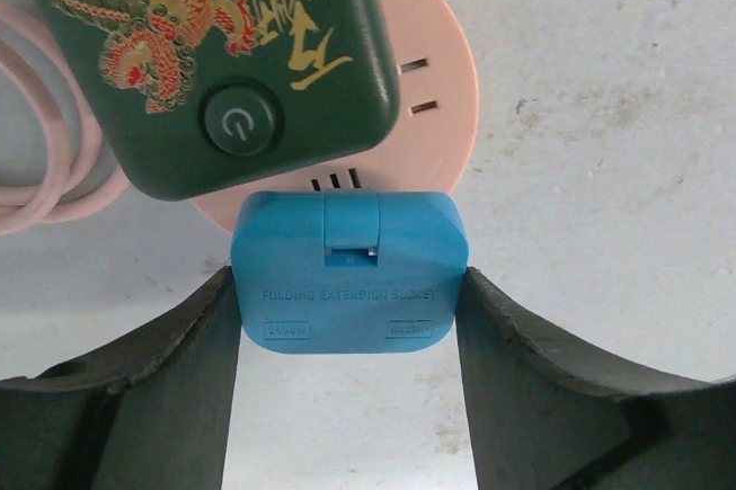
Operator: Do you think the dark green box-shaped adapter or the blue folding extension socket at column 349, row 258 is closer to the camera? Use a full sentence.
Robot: Between the dark green box-shaped adapter and the blue folding extension socket at column 349, row 258, the one that comes first in depth is the dark green box-shaped adapter.
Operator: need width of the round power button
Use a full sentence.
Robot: A gripper closing on the round power button needs an opening of about 0.013 m.
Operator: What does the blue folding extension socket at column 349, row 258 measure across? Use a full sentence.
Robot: The true width of the blue folding extension socket at column 349, row 258 is 0.063 m.
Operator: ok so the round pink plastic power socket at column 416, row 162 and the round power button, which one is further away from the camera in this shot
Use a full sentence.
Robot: Of the pair the round pink plastic power socket at column 416, row 162 and the round power button, the one farther out is the round pink plastic power socket.
